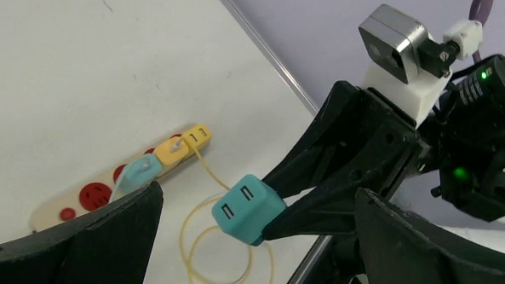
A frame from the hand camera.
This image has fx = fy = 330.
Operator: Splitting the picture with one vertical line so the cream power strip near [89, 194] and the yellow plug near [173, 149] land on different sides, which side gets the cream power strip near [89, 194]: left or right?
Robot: left
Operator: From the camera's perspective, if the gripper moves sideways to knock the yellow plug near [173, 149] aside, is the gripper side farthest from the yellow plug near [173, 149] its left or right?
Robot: right
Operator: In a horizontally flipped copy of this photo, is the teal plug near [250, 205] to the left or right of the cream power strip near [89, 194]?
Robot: left
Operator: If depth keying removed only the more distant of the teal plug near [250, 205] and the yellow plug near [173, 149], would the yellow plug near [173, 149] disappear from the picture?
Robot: yes
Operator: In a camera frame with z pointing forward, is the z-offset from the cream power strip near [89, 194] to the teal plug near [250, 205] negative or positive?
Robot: negative
